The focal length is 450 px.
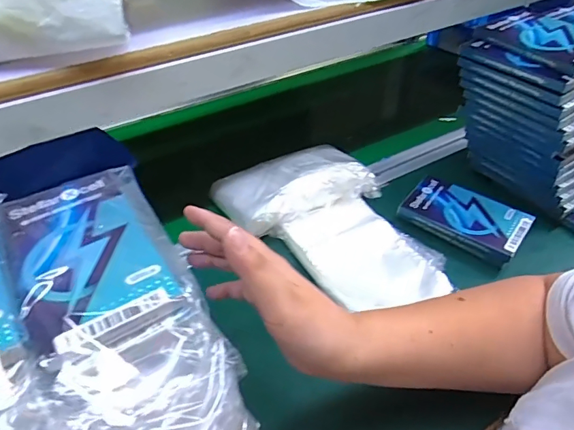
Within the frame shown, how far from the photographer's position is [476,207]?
531 millimetres

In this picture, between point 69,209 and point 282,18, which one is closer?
point 69,209

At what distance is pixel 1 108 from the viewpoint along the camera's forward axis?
1.144 feet

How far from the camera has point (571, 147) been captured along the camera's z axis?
0.49 metres

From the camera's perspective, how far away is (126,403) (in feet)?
0.82

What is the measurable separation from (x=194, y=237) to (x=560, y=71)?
15.53 inches

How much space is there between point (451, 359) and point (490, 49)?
0.37 meters

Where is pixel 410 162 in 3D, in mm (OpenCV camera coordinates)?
(180, -77, 650)

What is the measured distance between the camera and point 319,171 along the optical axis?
53.9 cm

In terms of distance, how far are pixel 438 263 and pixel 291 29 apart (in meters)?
0.29

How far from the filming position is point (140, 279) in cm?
26.0

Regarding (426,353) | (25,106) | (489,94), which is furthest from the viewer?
(489,94)

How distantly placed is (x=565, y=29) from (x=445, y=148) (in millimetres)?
223

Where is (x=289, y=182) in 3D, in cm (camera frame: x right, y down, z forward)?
(0.3, -3.8, 52.5)

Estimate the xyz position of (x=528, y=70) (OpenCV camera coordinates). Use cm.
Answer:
(25.6, -15.3, 47.4)

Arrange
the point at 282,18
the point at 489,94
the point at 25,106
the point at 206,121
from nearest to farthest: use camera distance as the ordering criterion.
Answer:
the point at 25,106, the point at 282,18, the point at 489,94, the point at 206,121

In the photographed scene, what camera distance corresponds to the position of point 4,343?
0.23 m

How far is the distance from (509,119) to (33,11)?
0.48 meters

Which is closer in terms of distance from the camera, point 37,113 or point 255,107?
point 37,113

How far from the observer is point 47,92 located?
36.0 centimetres

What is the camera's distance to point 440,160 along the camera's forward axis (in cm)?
65.5

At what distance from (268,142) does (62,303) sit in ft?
1.71
